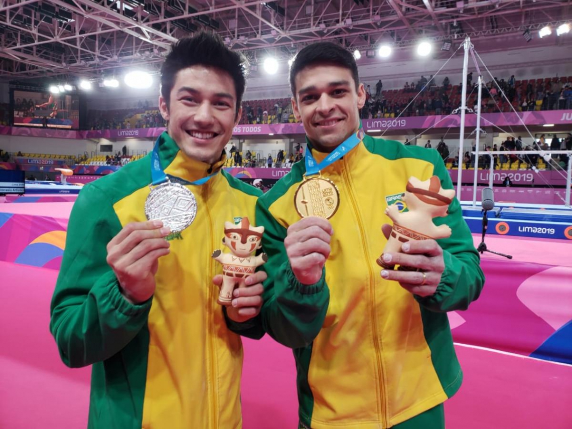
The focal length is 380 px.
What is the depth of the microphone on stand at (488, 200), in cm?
421.1
